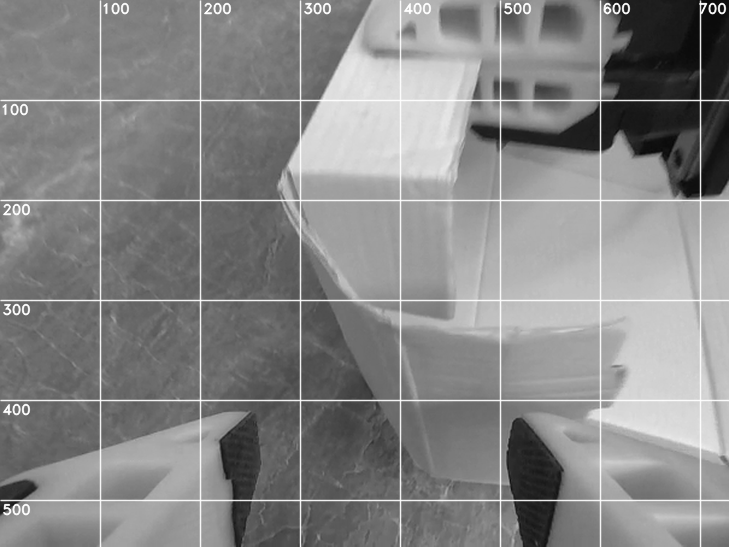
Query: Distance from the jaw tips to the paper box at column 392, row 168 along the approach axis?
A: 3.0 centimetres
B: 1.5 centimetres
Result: A
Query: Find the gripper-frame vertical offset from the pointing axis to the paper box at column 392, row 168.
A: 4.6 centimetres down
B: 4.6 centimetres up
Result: B
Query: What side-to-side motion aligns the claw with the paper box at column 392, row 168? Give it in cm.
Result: 0.1 centimetres right
